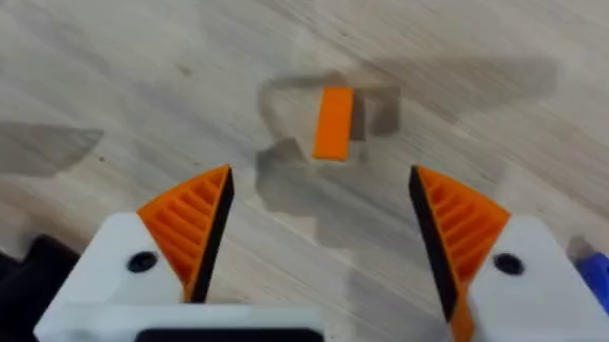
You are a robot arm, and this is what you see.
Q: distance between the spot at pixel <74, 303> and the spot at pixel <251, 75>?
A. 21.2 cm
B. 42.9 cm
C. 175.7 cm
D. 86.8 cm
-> A
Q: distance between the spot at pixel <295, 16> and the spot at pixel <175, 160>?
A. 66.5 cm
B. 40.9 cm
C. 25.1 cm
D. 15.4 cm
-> D
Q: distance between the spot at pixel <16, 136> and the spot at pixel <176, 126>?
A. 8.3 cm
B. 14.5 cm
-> B
